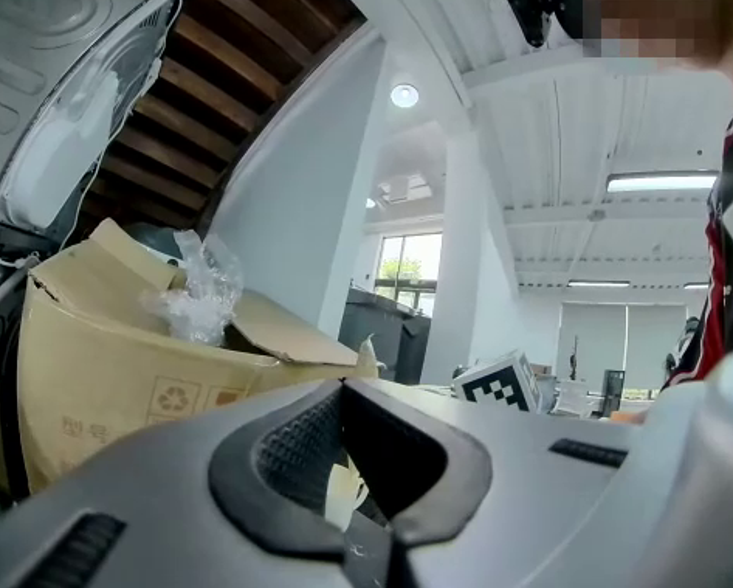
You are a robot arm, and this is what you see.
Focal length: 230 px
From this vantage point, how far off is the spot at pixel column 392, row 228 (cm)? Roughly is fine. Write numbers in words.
three hundred seventy-six centimetres

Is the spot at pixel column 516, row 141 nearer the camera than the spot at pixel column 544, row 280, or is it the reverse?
the spot at pixel column 516, row 141

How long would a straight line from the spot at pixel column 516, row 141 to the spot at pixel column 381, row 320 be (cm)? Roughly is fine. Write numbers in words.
two hundred ten centimetres

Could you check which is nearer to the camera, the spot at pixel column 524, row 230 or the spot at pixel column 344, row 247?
the spot at pixel column 344, row 247

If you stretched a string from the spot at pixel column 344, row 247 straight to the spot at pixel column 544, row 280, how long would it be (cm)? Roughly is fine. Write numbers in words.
five hundred seventy-four centimetres

